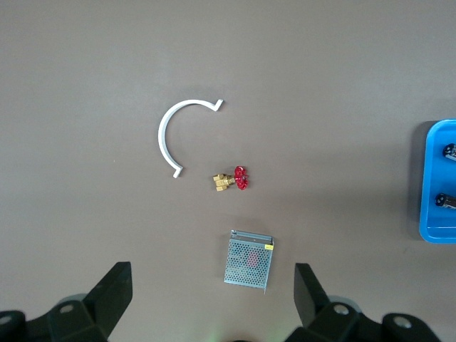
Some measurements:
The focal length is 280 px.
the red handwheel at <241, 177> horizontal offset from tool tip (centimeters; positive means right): +3
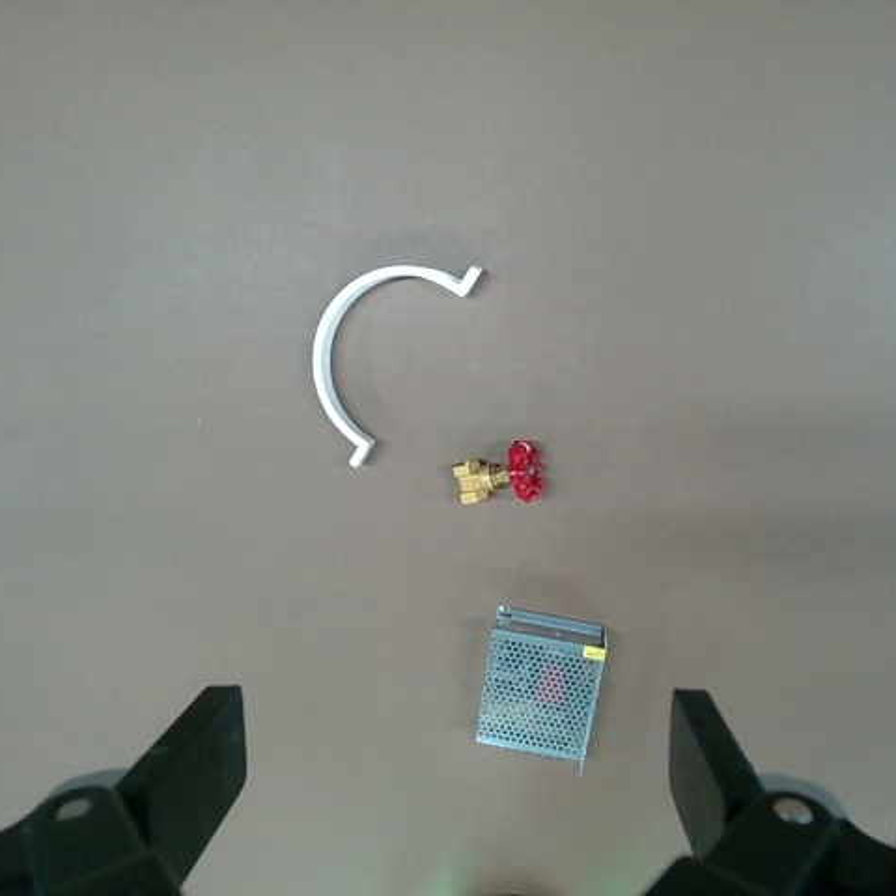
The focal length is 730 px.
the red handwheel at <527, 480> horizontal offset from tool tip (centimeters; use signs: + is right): +3
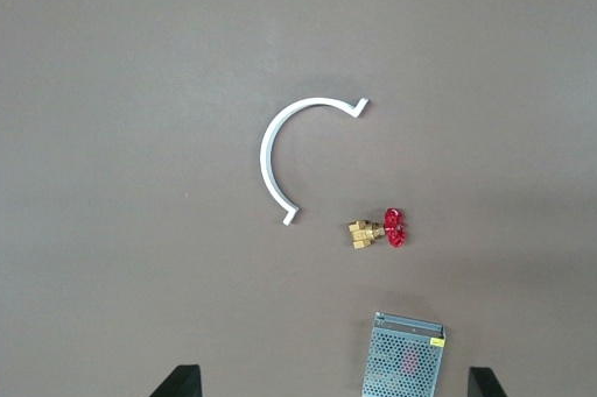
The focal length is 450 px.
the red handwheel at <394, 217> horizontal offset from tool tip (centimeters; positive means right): +5
